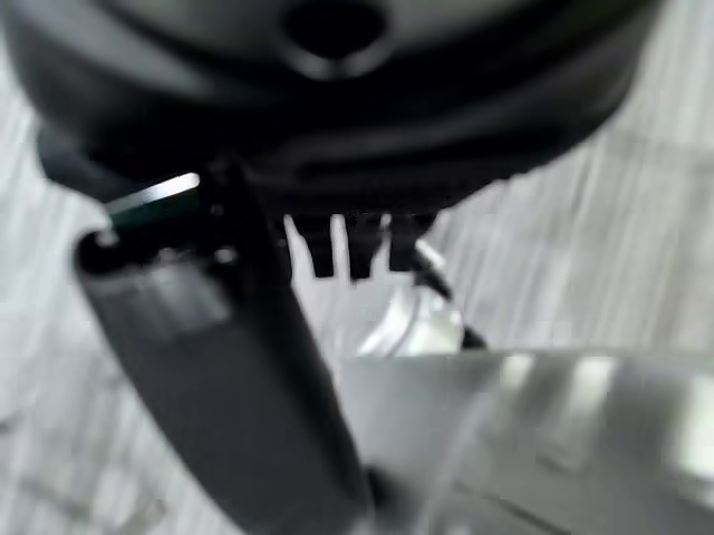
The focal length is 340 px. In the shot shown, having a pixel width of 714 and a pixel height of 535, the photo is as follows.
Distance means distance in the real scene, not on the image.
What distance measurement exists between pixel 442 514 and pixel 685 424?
2.54 inches

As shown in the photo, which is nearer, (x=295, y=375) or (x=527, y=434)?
(x=295, y=375)

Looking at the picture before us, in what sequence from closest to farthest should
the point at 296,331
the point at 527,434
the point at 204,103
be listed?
the point at 204,103, the point at 296,331, the point at 527,434

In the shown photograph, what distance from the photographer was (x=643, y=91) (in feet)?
1.97

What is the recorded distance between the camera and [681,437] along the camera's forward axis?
73mm

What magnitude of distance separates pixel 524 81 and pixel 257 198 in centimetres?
4.9

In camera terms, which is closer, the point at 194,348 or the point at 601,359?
the point at 194,348

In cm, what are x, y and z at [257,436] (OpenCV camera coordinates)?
(-2.1, 3.3, 7.1)

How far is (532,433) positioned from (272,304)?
0.08m

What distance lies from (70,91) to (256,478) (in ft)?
0.26

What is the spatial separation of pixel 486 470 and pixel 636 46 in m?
0.10

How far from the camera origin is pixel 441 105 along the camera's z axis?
0.170 ft

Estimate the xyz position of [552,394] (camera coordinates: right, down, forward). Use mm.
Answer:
(55, 32, 94)

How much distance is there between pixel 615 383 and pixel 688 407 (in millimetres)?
14

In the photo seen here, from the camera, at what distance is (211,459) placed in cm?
7.3

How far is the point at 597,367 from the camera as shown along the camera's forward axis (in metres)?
0.09

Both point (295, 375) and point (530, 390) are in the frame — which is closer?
point (295, 375)

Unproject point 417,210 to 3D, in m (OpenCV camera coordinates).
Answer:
(0.014, -0.016, 0.077)

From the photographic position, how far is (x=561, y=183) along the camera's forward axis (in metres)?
0.61

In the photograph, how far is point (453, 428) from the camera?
109 mm

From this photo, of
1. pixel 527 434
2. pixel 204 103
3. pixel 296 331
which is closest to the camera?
pixel 204 103

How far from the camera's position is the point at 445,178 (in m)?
0.06

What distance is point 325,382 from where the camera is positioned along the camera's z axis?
0.248 ft
